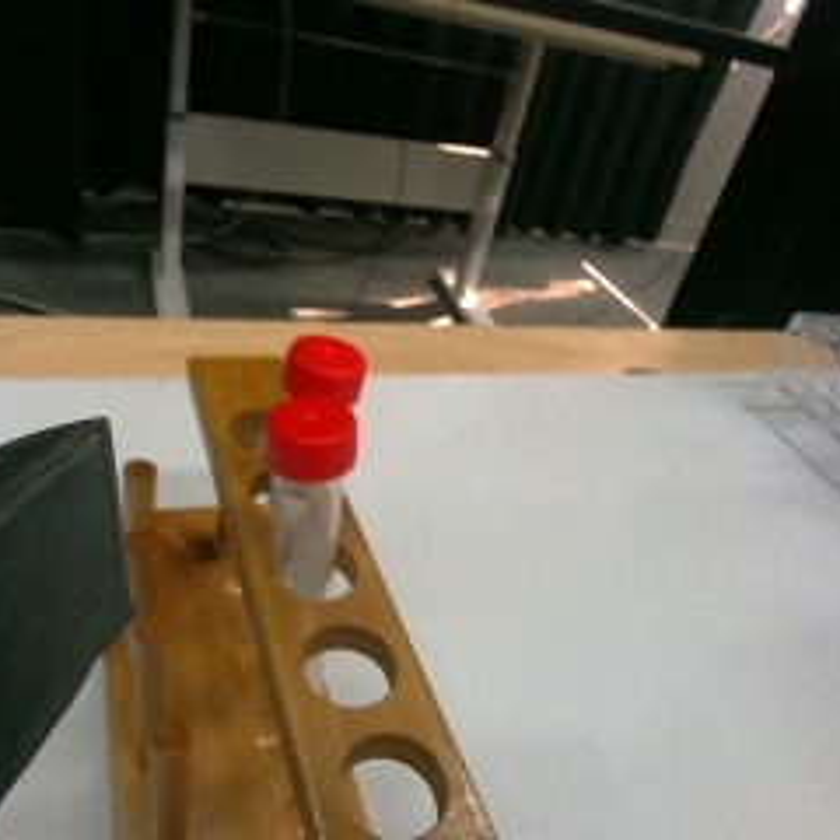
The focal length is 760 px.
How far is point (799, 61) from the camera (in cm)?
139.3
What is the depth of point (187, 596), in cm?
26.8
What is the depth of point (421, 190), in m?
1.835
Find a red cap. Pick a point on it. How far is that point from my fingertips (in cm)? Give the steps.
Where the fingertips would meet: at (488, 472), depth ≈ 11.4 cm
Red cap: at (313, 425), depth ≈ 17.0 cm
Ahead = object depth - fingertip depth = 17.0 - 11.4 = 5.6 cm
Right of the fingertips ≈ -3.4 cm
Down from the fingertips ≈ -0.7 cm
Distance = sqrt(ahead^2 + right^2 + down^2) = sqrt(5.6^2 + (-3.4)^2 + (-0.7)^2) = 6.6 cm
